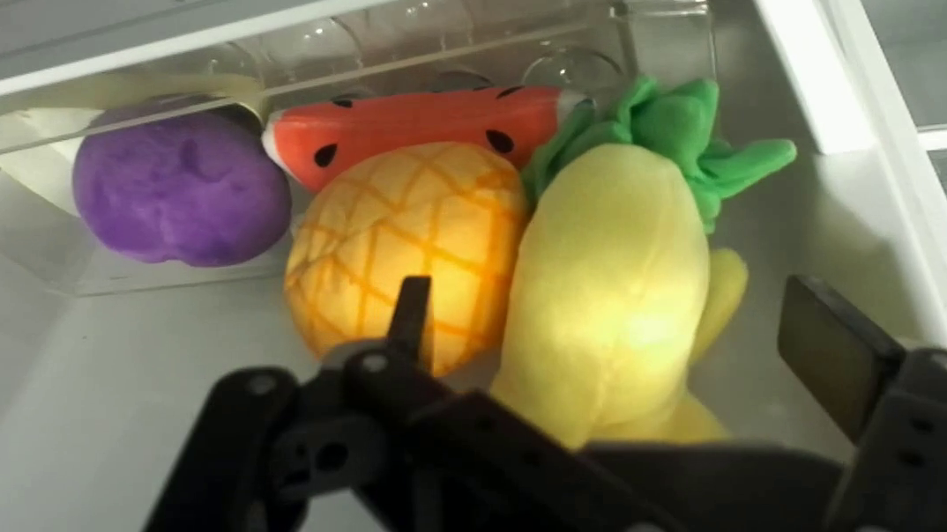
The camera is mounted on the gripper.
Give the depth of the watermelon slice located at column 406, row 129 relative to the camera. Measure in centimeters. 25.4
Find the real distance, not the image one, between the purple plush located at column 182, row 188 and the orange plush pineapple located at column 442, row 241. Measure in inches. 4.9
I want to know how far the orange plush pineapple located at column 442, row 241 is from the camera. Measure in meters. 0.192
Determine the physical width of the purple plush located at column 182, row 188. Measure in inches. 3.2
